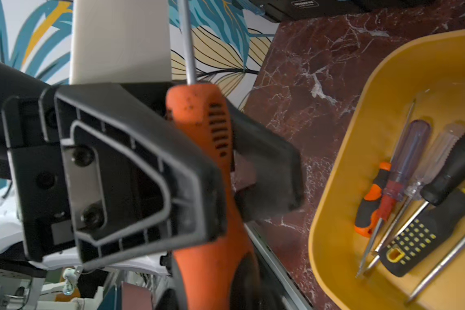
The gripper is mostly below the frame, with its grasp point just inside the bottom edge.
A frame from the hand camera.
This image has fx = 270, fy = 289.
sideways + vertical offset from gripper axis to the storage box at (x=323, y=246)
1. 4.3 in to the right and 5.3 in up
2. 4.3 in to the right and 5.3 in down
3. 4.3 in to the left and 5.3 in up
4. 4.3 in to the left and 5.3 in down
2. 4.3 in to the right and 5.3 in down
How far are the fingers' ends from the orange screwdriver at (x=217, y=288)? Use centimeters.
3.0 cm
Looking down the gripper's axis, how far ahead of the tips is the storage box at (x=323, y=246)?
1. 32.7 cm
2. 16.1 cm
2. 16.1 cm
